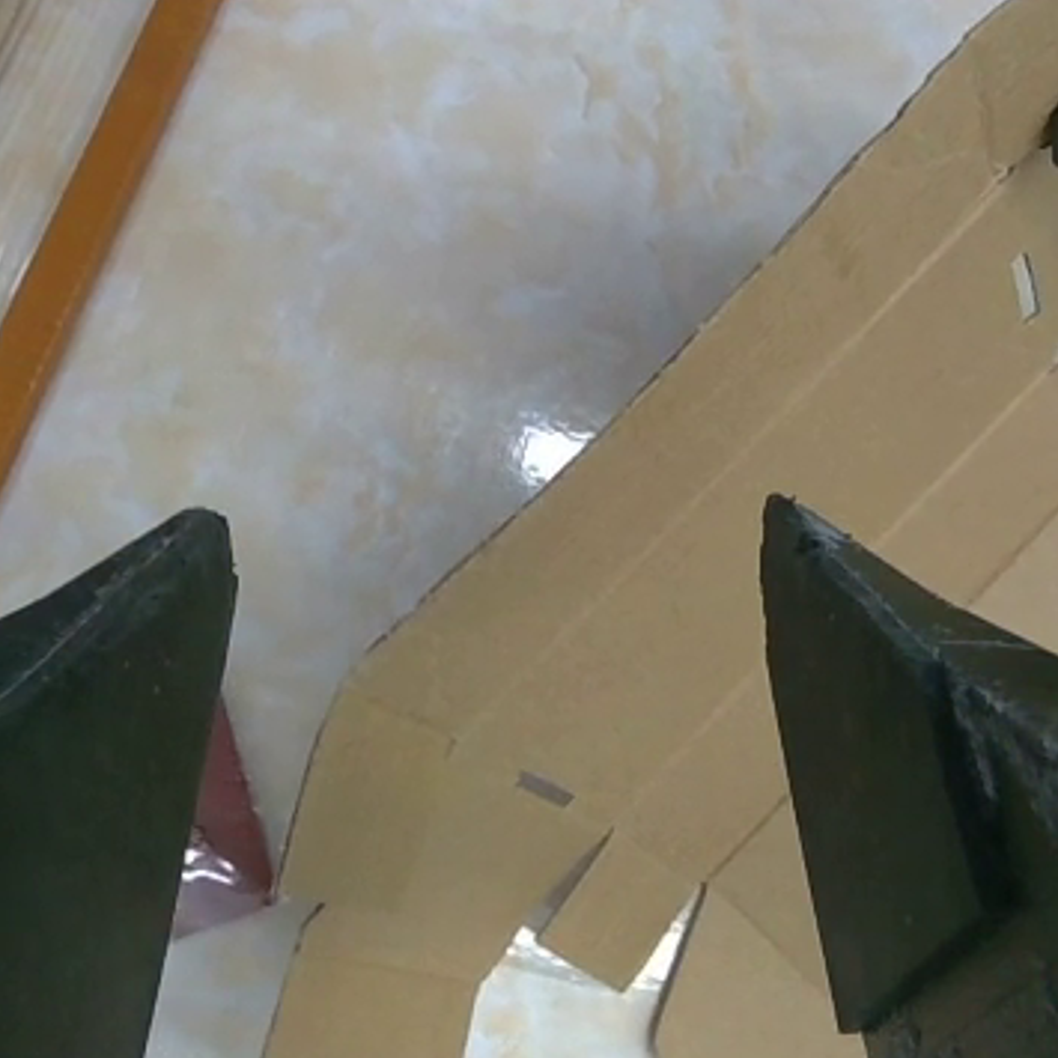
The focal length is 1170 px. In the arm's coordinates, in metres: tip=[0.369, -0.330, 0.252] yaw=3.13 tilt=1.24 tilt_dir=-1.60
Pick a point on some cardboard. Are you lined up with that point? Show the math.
Cardboard: pixel (576, 683)
Where the gripper would land if lowered straight down: (475, 651)
Offset right in the image ≈ 0.024 m
Offset up in the image ≈ -0.002 m
Image right, in the arm's axes = (cos(yaw), sin(yaw)) = (cos(3.13), sin(3.13)) = (-1.000, 0.012)
Image up, in the arm's axes = (-sin(yaw), cos(yaw)) = (-0.012, -1.000)
Move = offset right × image right + offset up × image up = 0.024 × (-1.000, 0.012) + (-0.002) × (-0.012, -1.000) = (-0.024, 0.002) m
Goal = tip + move = (0.369, -0.330) + (-0.024, 0.002) = (0.345, -0.328) m
Distance to move = √((-0.024)² + 0.002²) = 0.024 m
Lined up (within 0.02 m)? 0.024 ≥ 0.02, so no
